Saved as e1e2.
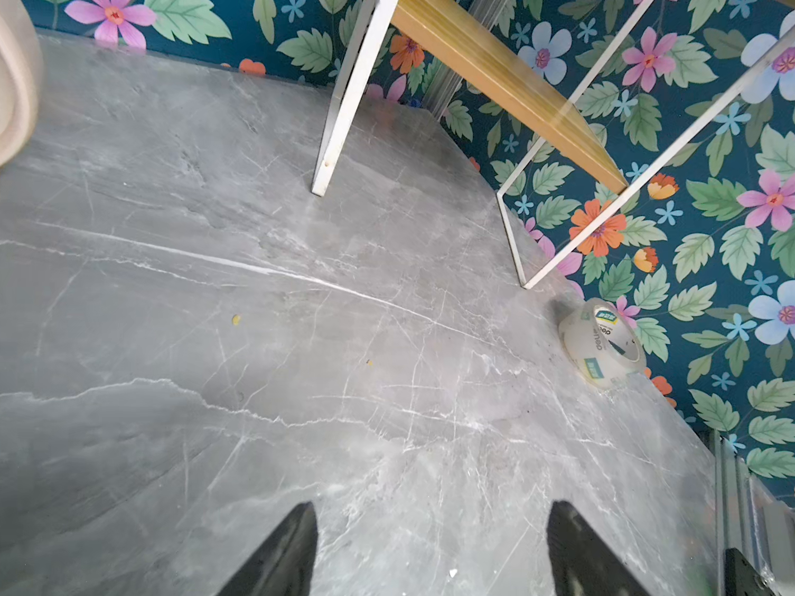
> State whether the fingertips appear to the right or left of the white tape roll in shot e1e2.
left
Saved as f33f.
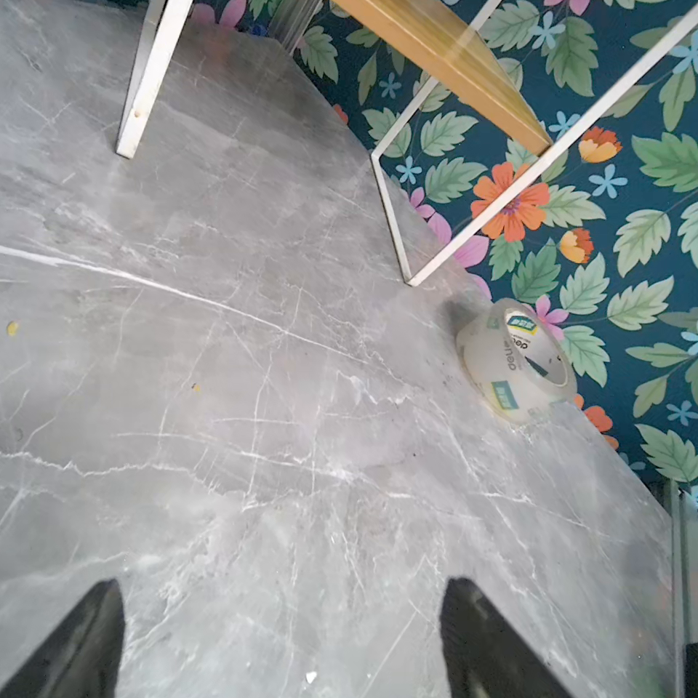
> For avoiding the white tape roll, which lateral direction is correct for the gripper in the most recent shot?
left
